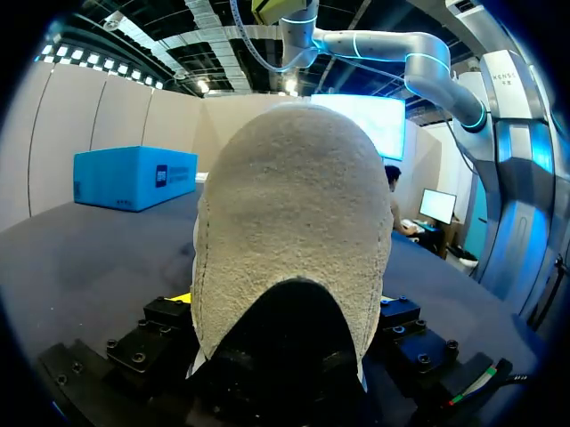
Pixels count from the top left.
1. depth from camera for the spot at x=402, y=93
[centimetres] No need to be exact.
The camera is 280 cm from the spot at x=402, y=93.
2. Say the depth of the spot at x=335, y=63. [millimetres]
The spot at x=335, y=63 sits about 3380 mm away.
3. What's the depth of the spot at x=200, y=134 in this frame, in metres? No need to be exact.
2.30 m.
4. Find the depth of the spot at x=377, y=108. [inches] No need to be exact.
Estimated at 58 in.
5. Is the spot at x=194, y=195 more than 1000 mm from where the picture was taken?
No.
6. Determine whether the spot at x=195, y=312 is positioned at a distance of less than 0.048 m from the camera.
No.
